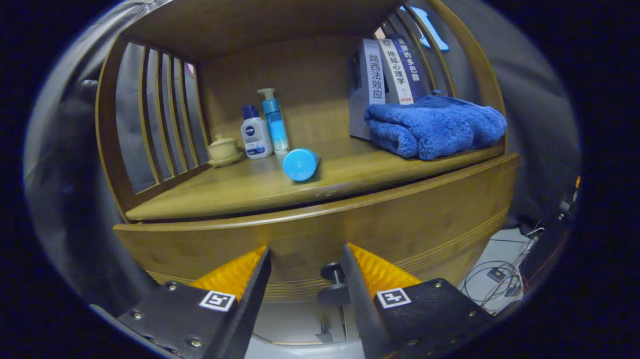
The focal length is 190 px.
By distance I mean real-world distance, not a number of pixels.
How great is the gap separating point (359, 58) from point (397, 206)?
1.263 ft

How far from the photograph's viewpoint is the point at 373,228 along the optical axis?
139 mm

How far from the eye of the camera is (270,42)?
0.39 meters

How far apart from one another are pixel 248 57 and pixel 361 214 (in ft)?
1.78

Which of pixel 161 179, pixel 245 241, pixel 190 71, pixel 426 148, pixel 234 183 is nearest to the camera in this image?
pixel 245 241

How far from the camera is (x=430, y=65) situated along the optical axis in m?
0.27

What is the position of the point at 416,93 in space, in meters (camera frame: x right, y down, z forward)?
(0.191, -0.190, 0.301)

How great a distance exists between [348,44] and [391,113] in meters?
0.40

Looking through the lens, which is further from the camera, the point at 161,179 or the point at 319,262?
the point at 161,179

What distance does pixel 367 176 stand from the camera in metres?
0.15

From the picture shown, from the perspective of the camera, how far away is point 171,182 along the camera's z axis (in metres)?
0.27

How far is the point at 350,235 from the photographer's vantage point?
13.9 centimetres

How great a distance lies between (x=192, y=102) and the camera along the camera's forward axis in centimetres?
39.4

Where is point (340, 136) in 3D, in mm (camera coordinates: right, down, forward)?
(55, -130, 490)

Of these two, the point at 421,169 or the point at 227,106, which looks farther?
the point at 227,106

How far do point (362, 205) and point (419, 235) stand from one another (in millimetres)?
72

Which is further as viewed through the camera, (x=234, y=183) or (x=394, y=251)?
(x=234, y=183)

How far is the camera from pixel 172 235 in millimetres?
127

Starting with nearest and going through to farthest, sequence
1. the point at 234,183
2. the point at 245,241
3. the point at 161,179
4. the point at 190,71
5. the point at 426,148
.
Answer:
the point at 245,241 < the point at 426,148 < the point at 234,183 < the point at 161,179 < the point at 190,71

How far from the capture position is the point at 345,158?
0.23 meters

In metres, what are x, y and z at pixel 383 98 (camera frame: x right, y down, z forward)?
(0.122, -0.174, 0.314)

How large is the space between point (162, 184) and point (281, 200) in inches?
10.58

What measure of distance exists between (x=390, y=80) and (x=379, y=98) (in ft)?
0.18
